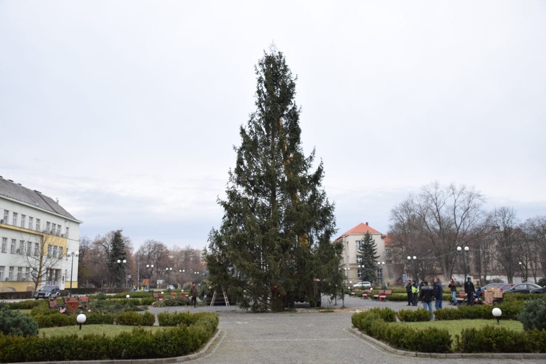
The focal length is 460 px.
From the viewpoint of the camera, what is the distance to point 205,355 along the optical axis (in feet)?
34.4

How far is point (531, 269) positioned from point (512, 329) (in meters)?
66.8

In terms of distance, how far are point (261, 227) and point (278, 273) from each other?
8.30 feet

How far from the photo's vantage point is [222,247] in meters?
23.4

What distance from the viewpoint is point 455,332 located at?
41.9 feet

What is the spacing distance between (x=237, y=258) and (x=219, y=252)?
1.42m

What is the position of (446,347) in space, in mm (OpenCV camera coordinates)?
(3816, 3649, 10164)

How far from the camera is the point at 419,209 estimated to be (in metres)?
64.8

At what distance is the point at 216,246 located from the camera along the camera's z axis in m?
23.8

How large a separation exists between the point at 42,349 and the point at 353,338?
25.7 feet

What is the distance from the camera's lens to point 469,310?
16531mm

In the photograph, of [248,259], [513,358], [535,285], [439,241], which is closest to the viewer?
[513,358]

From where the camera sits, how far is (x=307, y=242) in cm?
2442

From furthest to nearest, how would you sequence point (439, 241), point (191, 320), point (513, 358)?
1. point (439, 241)
2. point (191, 320)
3. point (513, 358)

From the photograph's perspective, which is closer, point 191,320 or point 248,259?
point 191,320

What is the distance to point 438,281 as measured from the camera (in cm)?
1938

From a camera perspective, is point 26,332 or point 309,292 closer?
point 26,332

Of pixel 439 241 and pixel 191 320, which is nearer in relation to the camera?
pixel 191 320

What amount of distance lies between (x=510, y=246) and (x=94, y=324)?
60.0 metres

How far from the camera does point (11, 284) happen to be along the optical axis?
167ft

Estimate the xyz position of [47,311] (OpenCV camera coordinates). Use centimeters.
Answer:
(-926, 532, 1892)

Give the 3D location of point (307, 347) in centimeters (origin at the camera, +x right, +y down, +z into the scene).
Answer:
(83, 402, 1119)

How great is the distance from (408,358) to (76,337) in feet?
23.5
